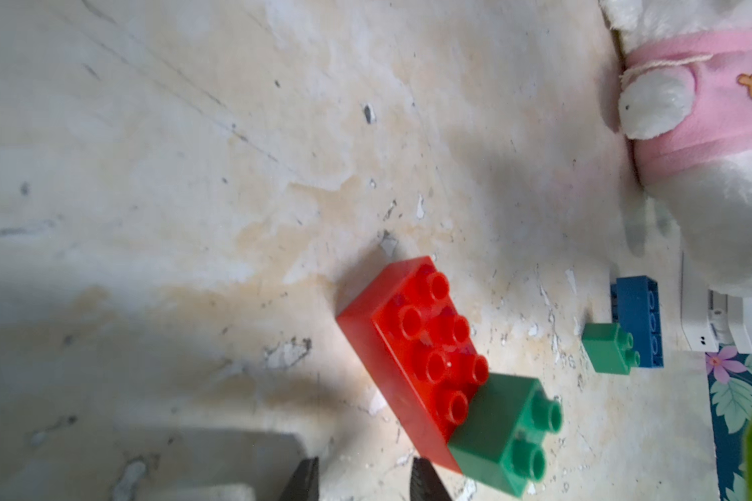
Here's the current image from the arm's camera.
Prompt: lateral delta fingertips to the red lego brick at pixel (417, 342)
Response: right by 0.6 inches

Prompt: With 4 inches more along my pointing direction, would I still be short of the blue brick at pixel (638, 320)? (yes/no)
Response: yes

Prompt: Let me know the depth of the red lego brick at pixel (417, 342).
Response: roughly 3.9 inches

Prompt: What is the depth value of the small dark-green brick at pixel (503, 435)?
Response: roughly 3.7 inches

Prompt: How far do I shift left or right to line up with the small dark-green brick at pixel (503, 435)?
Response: right by 1.5 inches

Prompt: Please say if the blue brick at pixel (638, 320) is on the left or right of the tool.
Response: right

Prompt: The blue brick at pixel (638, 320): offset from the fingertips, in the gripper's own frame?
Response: right by 7.5 inches, then down by 1.5 inches, then forward by 5.4 inches

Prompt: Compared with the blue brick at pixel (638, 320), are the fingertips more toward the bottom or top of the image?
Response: bottom

